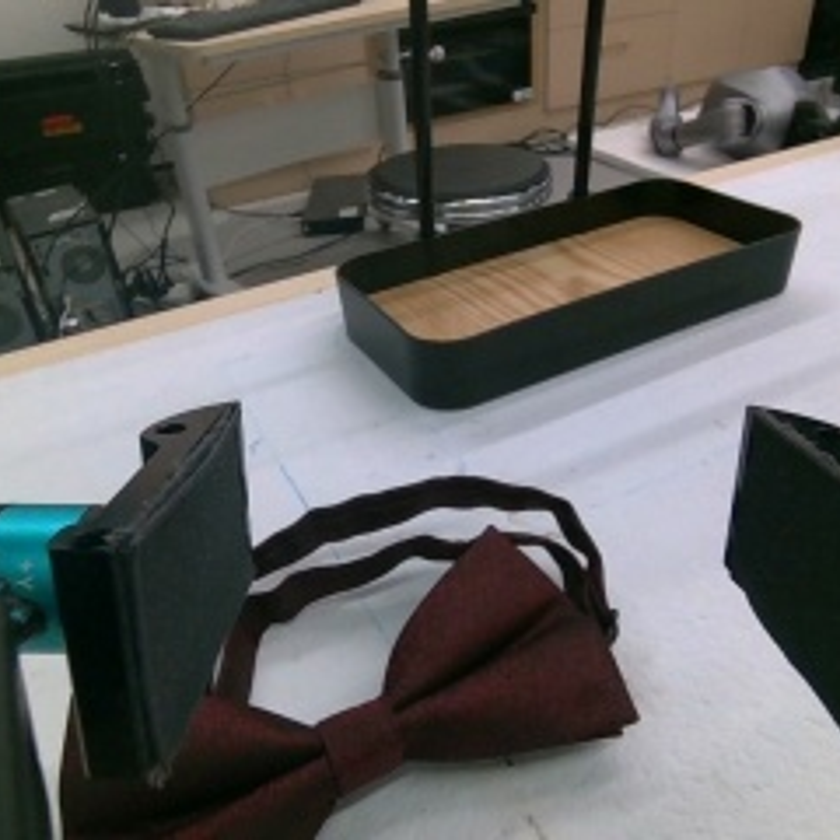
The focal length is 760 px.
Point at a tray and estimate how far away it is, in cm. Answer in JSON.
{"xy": [484, 306], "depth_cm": 34.5}
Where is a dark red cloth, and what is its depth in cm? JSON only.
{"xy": [505, 687], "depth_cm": 16.9}
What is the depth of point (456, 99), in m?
2.747
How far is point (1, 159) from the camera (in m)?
2.348
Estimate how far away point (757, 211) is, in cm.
36.3
